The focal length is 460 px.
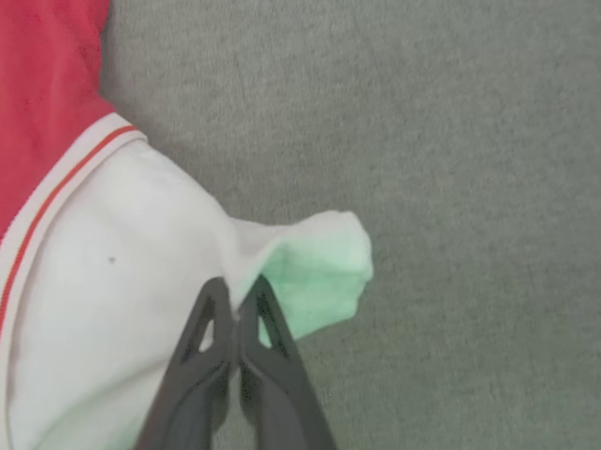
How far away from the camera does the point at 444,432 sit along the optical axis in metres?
0.189

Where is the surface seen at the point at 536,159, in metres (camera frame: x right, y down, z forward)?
(0.094, -0.027, 0.203)

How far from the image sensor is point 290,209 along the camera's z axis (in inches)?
7.82

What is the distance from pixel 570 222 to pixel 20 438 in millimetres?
209

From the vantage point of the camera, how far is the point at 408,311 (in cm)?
19.3

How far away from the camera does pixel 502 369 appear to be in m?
0.189

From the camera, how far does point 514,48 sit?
0.213 meters

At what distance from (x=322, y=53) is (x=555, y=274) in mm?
131

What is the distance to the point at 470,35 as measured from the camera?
21.5 cm

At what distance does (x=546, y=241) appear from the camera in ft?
0.644

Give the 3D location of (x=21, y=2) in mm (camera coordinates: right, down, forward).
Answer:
(-142, -115, 213)

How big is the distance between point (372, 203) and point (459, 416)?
0.087 metres

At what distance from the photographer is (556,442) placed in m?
0.187

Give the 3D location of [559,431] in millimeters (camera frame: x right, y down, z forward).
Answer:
(94, 76, 187)

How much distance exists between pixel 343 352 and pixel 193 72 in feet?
0.464

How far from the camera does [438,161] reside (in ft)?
0.663

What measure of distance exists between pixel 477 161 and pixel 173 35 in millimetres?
149

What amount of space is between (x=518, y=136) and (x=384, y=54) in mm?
65
